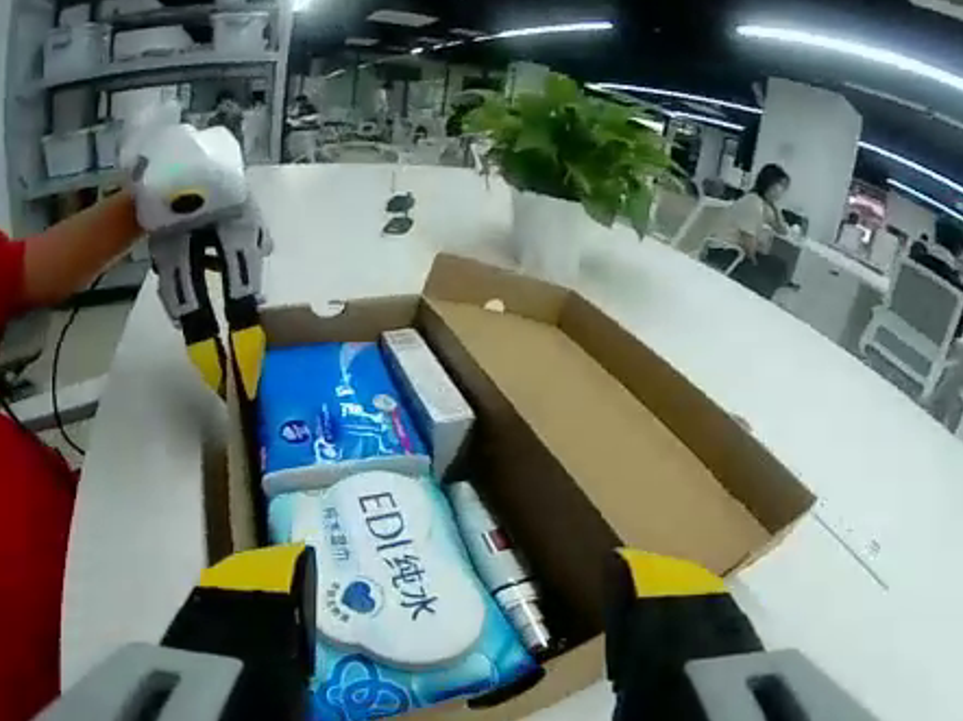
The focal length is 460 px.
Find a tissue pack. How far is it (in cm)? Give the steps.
Pixel: (334, 419)
Edge pixels: (258, 424), (405, 403)
Size in pixels = sqrt((405 - 258)**2 + (424 - 403)**2) = 148 px
Actual size ~ 9.6 cm
Distance = focal length * actual size / size in pixels = 460 * 9.6 / 148 = 29.8 cm
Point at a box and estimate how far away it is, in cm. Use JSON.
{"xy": [432, 395], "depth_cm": 29.9}
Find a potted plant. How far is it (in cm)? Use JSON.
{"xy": [576, 162], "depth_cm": 65.3}
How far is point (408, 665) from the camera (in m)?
0.149
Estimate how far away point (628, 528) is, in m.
0.189
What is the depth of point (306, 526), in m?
0.200
